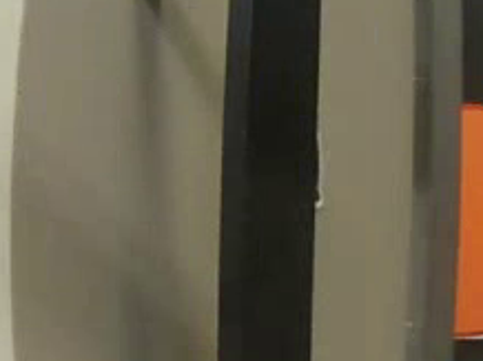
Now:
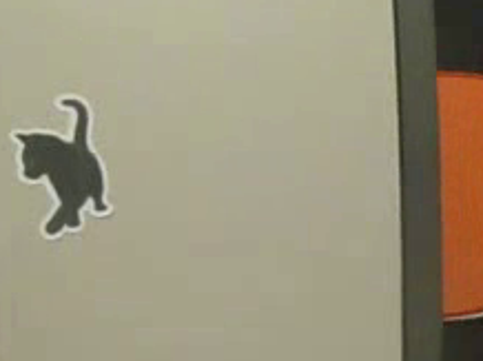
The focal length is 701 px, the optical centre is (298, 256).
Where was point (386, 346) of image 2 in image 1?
[412, 332]
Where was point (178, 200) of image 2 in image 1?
hidden
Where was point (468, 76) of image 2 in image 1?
out of view
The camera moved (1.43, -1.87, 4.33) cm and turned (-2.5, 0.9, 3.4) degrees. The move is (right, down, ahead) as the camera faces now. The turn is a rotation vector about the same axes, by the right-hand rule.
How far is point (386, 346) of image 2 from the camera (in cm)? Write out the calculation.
Match in image 1: (412, 332)
Lens distortion: too large to triangulate
Depth ≈ 28.6 cm
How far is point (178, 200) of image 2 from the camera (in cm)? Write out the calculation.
Match in image 1: hidden, so can't triangulate
Depth ≈ 26.9 cm
